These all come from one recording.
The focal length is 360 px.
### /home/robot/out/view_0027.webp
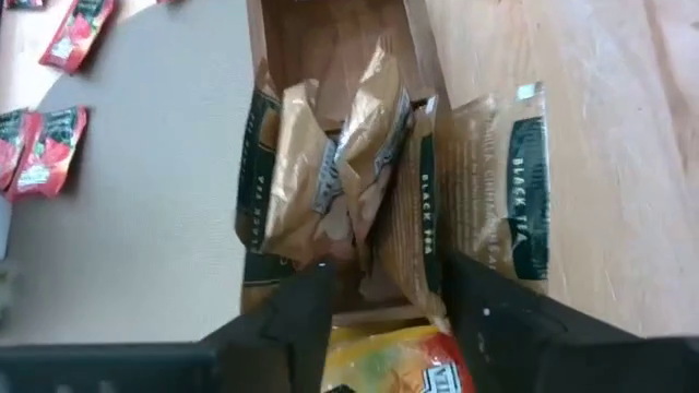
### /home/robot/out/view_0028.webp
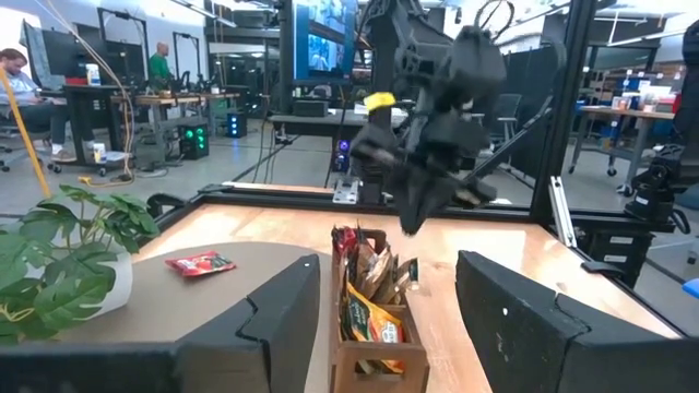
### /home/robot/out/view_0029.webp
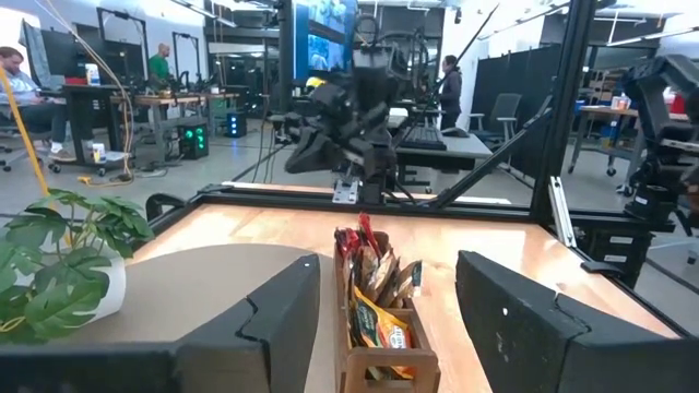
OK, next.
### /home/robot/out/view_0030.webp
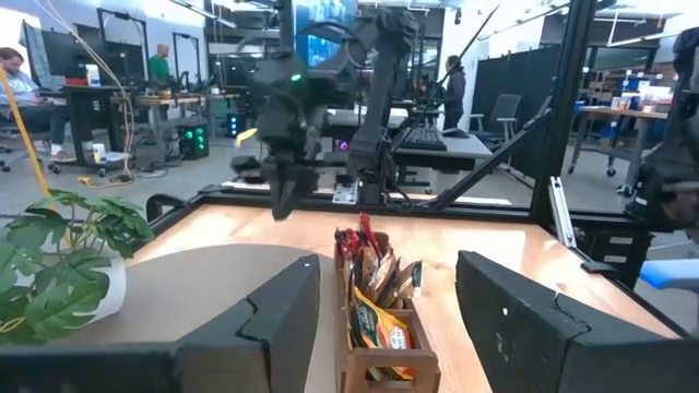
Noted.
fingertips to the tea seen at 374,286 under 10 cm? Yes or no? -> no
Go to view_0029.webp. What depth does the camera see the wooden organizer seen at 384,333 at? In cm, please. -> approx. 30.4 cm
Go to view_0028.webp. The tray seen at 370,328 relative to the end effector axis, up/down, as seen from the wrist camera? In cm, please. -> 15.2 cm down
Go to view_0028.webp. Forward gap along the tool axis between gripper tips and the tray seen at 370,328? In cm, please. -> approx. 15.2 cm
